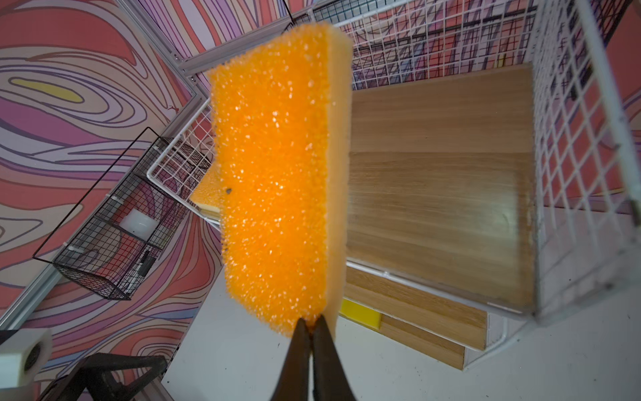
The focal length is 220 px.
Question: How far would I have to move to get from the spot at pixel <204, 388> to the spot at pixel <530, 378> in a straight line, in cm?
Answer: About 69.8 centimetres.

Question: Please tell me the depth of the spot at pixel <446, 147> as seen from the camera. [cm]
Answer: Estimated at 17.5 centimetres.

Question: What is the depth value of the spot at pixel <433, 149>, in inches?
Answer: Looks like 7.0 inches.

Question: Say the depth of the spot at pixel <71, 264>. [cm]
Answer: 51.1 centimetres from the camera.

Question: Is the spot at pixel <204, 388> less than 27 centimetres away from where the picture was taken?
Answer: no

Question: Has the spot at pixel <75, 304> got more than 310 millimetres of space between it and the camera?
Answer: yes

